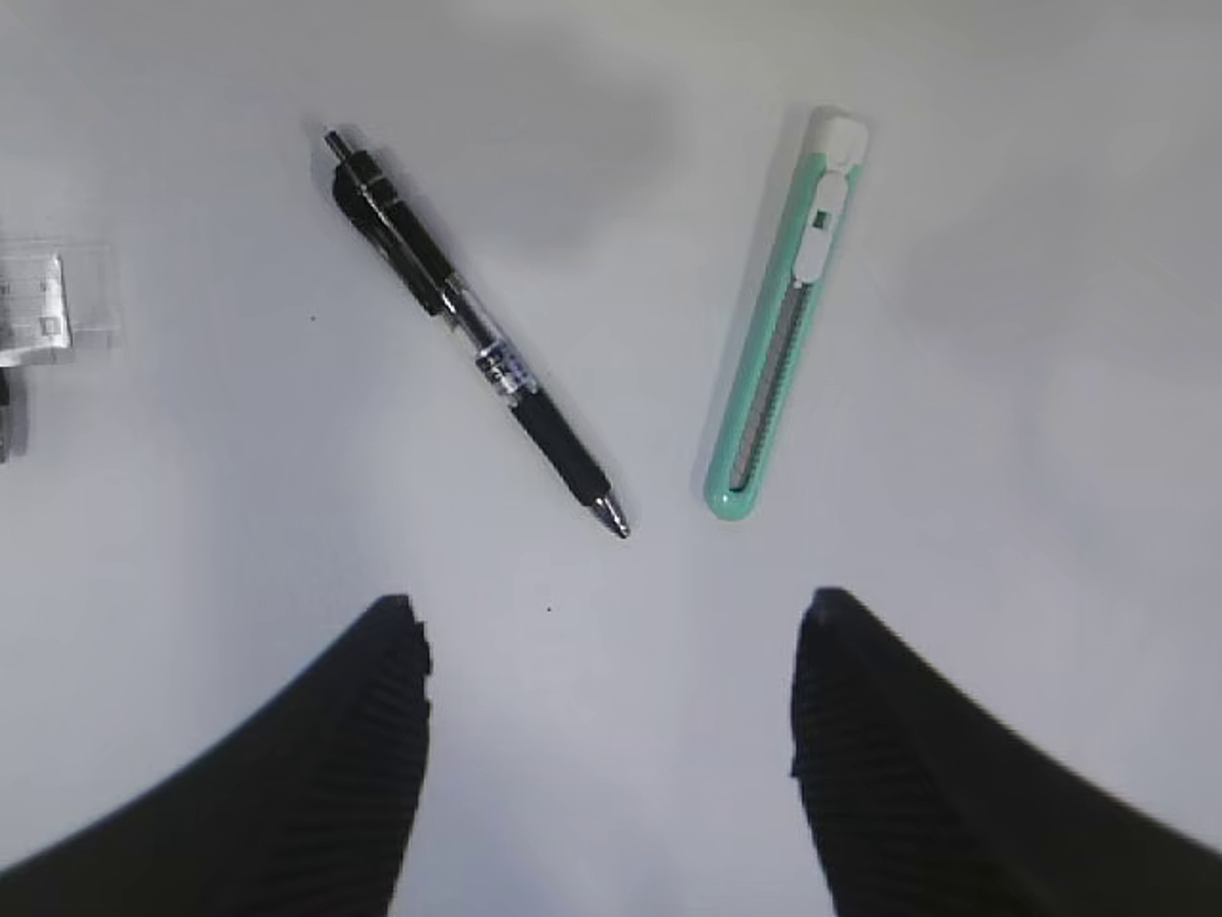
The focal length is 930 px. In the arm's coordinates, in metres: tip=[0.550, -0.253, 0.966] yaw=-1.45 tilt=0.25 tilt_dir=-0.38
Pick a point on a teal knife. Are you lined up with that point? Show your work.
Teal knife: pixel (783, 314)
Spot straight below the gripper: (527, 395)
Offset right in the picture ≈ 0.079 m
Offset up in the picture ≈ 0.024 m
Picture right, in the arm's axes = (cos(yaw), sin(yaw)) = (cos(-1.45), sin(-1.45)) = (0.121, -0.993)
Picture up, in the arm's axes = (-sin(yaw), cos(yaw)) = (0.993, 0.121)
Move = offset right × picture right + offset up × picture up = 0.079 × (0.121, -0.993) + 0.024 × (0.993, 0.121) = (0.033, -0.076) m
Goal = tip + move = (0.550, -0.253) + (0.033, -0.076) = (0.583, -0.329) m
Length of the move = √(0.033² + (-0.076)²) = 0.083 m
Lined up (within 0.02 m)? 0.083 ≥ 0.02, so no
